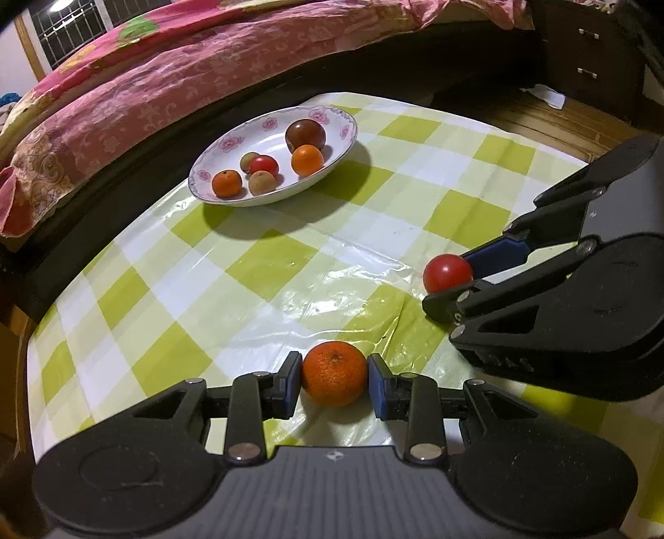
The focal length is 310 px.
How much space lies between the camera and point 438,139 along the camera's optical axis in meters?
0.281

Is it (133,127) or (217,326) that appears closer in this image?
(217,326)

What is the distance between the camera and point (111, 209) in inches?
11.32

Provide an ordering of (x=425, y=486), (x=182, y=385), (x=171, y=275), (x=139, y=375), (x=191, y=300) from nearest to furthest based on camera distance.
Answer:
(x=425, y=486)
(x=182, y=385)
(x=139, y=375)
(x=191, y=300)
(x=171, y=275)

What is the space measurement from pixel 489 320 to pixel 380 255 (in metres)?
0.125

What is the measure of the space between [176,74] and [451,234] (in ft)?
1.178

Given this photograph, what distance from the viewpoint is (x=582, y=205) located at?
93mm

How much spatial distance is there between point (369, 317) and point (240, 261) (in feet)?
0.382

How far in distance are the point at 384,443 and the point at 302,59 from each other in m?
0.473

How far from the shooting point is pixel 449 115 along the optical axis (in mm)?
307

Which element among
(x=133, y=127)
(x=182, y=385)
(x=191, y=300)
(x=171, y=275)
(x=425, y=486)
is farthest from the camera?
(x=133, y=127)

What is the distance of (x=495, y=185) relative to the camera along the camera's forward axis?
227 mm

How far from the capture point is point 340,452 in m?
0.061

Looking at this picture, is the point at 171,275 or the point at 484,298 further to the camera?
the point at 171,275

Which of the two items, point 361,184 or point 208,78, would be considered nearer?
point 361,184

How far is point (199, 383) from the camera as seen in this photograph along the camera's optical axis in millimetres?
92

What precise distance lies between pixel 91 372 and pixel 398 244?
0.897ft

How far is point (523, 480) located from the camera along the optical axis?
0.044 metres

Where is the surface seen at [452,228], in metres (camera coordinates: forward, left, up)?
(0.211, -0.086, 0.043)

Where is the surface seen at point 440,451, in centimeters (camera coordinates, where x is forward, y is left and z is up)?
(6.0, -2.4, -3.7)

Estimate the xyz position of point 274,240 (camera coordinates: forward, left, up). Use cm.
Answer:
(24.4, 4.8, 3.8)

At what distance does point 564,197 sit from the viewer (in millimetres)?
115

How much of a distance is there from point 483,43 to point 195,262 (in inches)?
38.83
